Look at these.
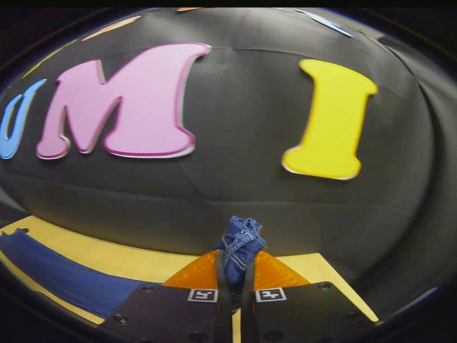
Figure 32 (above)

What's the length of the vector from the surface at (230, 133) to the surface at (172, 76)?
Approximately 0.149 m.
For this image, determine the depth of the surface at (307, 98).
I'd estimate 0.235 m.
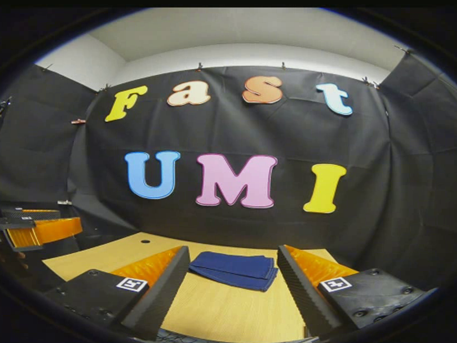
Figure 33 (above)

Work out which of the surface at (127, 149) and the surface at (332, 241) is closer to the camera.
the surface at (332, 241)
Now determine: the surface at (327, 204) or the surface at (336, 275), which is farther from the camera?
The surface at (327, 204) is farther.
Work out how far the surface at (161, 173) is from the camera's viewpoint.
Maybe 0.800 m.
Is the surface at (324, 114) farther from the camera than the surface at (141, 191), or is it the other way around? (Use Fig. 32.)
The surface at (141, 191).
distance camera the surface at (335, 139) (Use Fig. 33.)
The surface at (335, 139) sits about 0.648 m away.
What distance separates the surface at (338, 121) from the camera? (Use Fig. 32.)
Roughly 0.248 m from the viewpoint.
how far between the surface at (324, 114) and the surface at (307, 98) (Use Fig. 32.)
I get 0.044 m.
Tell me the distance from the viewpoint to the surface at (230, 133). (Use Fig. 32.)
Roughly 0.262 m.
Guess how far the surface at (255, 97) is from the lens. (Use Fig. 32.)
Somewhere near 0.235 m.
